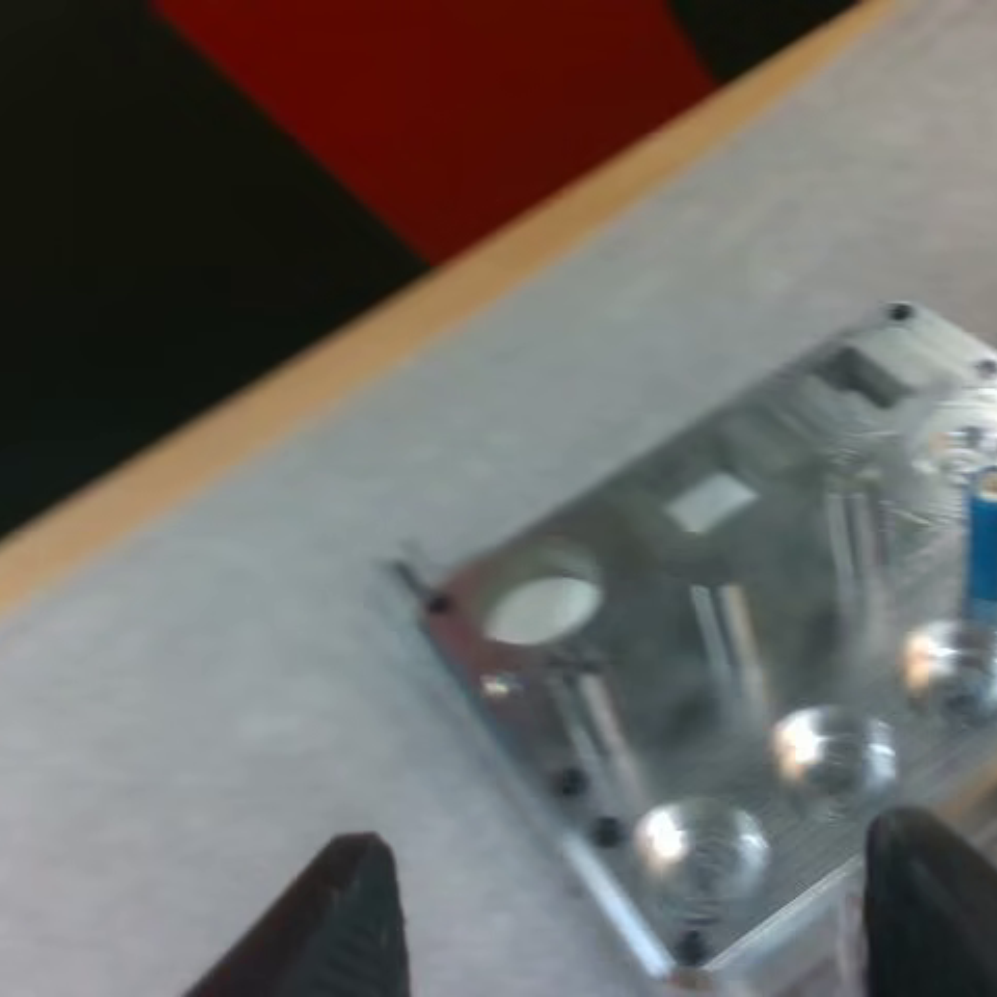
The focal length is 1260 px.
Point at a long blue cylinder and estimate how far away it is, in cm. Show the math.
Pixel: (993, 489)
Edge pixels: (995, 466), (995, 601)
Size in the image = 601 − 466 = 135 px
True size ≈ 4.4 cm
Distance from the camera = focal length × true size ÷ size in the image = 1260 × 4.4 ÷ 135 = 41.1 cm
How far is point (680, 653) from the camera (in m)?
0.431
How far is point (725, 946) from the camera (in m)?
0.363
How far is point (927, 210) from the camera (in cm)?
64.3
